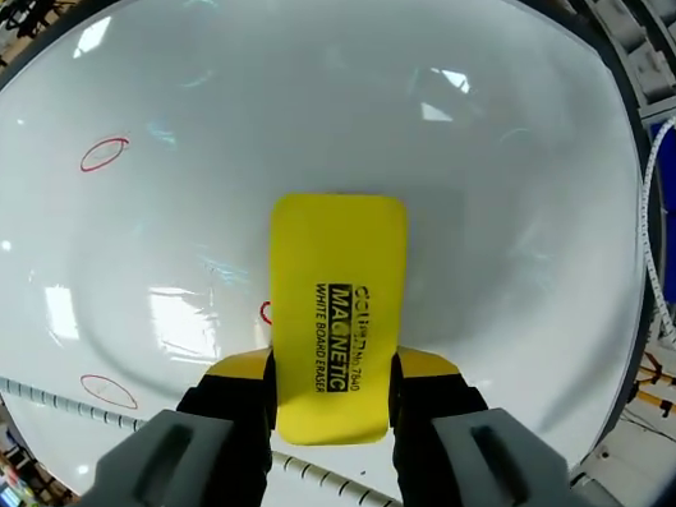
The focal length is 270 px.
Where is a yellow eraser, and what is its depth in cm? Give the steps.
Pixel: (338, 245)
Edges: (272, 319), (399, 319)
Apparent size = 399 - 272 = 127 px
Physical size: about 4.3 cm
Distance from the camera = focal length * physical size / apparent size = 270 * 4.3 / 127 = 9.1 cm
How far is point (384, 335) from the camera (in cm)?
8.6
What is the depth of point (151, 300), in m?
0.113
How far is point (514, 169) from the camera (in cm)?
12.7
